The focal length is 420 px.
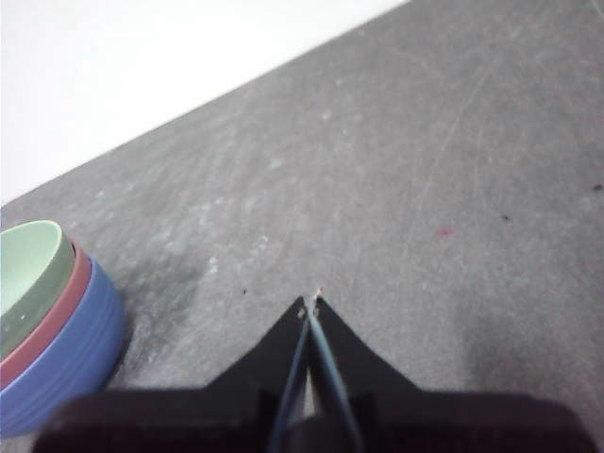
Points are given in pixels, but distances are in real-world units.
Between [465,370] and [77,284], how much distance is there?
0.262m

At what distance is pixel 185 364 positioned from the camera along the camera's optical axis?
0.310 metres

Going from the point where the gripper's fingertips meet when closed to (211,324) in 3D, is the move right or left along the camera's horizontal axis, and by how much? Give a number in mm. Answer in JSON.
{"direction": "left", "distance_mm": 75}

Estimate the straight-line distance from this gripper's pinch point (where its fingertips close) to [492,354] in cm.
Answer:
12.7

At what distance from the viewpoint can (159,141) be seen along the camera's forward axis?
75.3 cm

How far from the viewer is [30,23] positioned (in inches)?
28.24

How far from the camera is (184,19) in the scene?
0.708 meters

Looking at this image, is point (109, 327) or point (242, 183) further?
point (242, 183)

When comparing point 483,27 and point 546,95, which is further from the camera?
point 483,27

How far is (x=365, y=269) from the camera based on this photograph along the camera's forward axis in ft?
0.963

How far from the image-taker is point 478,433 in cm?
5.3

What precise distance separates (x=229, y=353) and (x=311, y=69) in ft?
1.587

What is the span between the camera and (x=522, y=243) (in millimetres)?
251

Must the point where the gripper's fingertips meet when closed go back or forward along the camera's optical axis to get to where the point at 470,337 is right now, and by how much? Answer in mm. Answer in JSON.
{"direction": "forward", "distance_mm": 91}

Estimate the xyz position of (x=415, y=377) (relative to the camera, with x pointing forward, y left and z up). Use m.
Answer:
(0.223, -0.055, -0.079)

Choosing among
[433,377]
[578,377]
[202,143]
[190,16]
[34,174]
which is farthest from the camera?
[34,174]

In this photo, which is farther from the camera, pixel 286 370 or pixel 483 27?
pixel 483 27

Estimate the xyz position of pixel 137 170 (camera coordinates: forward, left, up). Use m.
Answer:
(0.686, 0.277, 0.088)

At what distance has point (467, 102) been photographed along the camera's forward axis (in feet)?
1.258

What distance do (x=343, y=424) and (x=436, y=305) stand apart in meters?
0.183

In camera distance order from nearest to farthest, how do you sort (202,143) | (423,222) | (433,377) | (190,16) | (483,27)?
(433,377) < (423,222) < (483,27) < (202,143) < (190,16)

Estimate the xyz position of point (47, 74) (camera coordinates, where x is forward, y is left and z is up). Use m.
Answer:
(0.774, 0.475, 0.275)

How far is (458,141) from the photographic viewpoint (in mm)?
349

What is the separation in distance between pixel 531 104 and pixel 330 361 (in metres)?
0.327

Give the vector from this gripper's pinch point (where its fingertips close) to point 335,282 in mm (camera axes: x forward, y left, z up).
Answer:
(164, -18, -14)

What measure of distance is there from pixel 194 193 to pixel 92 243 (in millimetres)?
160

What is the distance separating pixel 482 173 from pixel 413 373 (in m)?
0.159
